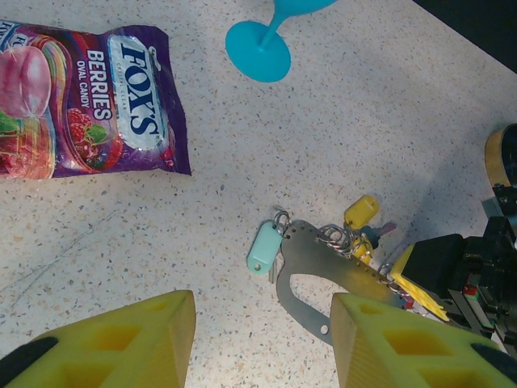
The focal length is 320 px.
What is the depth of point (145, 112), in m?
0.240
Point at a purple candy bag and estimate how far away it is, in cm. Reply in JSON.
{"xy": [90, 105], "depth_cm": 22.3}
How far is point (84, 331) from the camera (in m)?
0.067
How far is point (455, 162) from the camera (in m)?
0.413
